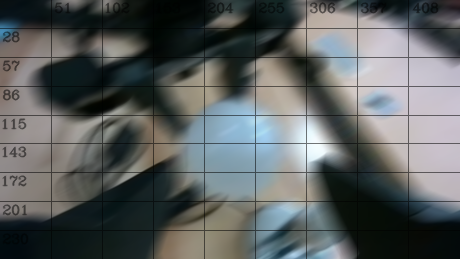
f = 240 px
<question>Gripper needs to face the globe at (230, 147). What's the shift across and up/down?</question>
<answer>left by 1.0 centimetres, then up by 0.2 centimetres</answer>
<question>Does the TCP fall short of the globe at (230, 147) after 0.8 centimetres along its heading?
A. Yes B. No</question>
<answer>A</answer>
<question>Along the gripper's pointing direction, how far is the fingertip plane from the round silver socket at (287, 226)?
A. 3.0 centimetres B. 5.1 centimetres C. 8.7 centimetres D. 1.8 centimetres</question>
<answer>C</answer>
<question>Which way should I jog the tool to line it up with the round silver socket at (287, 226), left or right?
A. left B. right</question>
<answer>B</answer>
